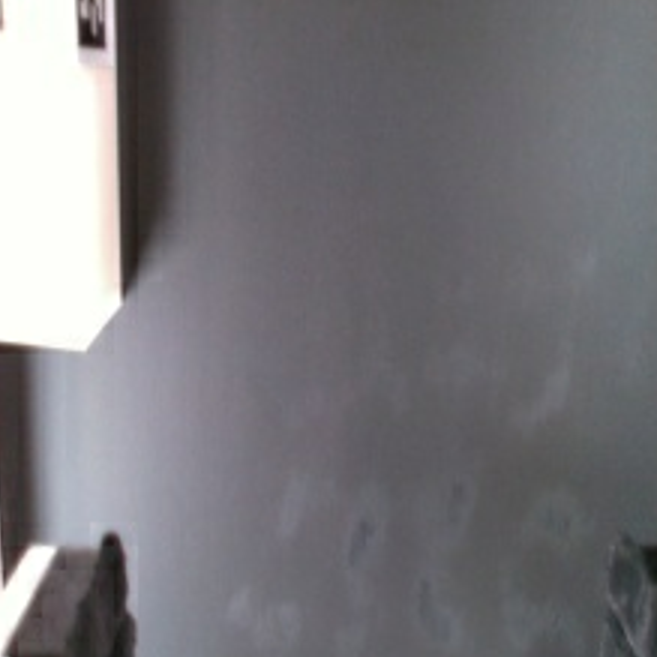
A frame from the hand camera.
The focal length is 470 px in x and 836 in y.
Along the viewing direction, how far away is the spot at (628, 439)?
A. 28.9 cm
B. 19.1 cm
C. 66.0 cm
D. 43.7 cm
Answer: B
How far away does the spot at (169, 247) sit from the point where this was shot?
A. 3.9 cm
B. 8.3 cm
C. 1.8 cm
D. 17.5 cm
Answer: D
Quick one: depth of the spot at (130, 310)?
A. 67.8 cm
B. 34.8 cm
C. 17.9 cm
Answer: C
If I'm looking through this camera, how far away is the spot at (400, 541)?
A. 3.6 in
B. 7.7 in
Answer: B
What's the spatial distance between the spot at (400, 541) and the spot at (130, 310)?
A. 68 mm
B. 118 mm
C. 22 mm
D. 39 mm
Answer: B
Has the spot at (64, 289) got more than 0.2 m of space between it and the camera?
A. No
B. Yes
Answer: A
